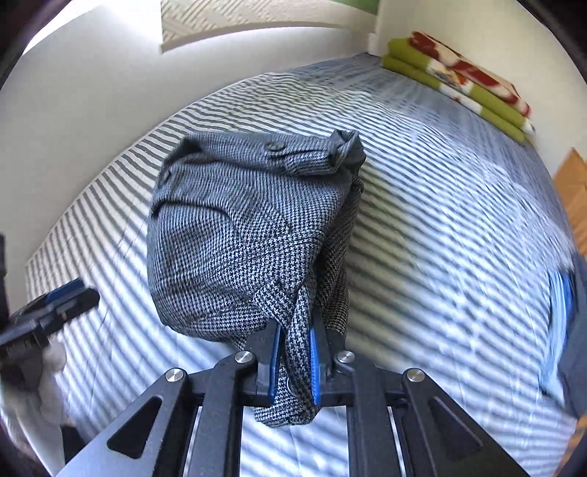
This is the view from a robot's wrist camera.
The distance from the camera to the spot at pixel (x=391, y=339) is 9.0 in.
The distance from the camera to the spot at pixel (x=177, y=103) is 19.8 in.
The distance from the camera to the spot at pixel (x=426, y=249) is 11.2 in.
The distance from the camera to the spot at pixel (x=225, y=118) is 17.6 in.
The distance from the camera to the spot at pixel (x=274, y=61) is 25.1 in.
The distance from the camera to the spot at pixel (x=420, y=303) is 9.7 in.
